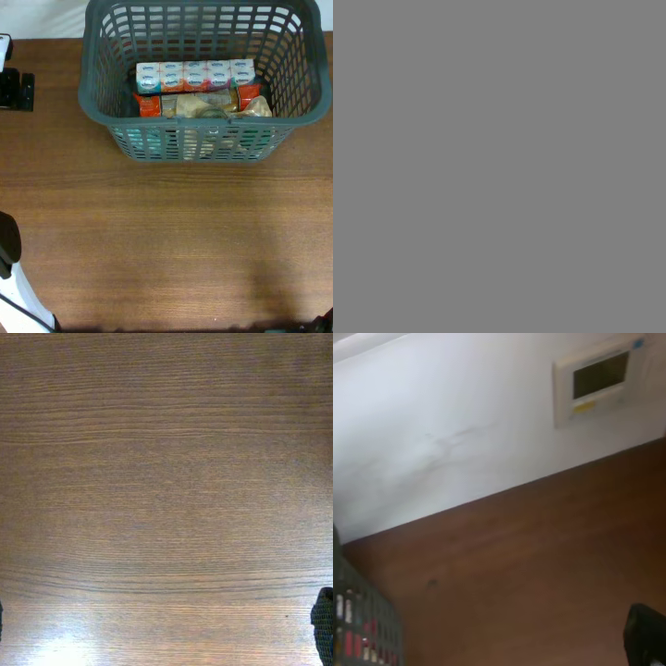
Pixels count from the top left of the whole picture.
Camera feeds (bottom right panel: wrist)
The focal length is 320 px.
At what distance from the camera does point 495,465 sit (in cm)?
58.7

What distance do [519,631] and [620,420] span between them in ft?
1.303

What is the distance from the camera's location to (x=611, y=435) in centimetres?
60.9

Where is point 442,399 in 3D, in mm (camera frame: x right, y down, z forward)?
(-81, -140, 439)

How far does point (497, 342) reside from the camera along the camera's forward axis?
15.42 inches

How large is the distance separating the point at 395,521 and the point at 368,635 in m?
0.280

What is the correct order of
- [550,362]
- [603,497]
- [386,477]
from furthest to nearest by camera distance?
[603,497] > [386,477] > [550,362]

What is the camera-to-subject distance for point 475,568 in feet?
1.909

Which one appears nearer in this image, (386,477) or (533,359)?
(533,359)

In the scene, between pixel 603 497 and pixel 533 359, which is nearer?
pixel 533 359

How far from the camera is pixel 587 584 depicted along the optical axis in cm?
54.0

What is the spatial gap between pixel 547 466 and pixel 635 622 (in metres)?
0.552

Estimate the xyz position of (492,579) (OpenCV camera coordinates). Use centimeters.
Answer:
(-1.4, 14.2, 56.7)

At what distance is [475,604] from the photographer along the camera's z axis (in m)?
0.547

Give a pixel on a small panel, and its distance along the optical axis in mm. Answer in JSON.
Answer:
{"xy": [596, 374], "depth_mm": 468}

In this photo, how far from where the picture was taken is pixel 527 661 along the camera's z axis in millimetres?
491

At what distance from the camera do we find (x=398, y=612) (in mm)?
543

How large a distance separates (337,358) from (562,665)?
0.515 m
